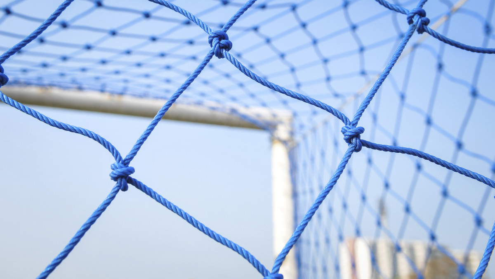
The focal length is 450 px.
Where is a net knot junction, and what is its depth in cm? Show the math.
Location: (121, 174)
Endpoints: (117, 162), (126, 190)
Span in the image = sqrt((126 - 117)^2 + (190 - 162)^2) = 29 px
True span: about 1.8 cm
Depth = focal length * true span / span in the image = 450 * 1.8 / 29 = 27.9 cm
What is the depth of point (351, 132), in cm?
30.2
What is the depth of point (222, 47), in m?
0.327
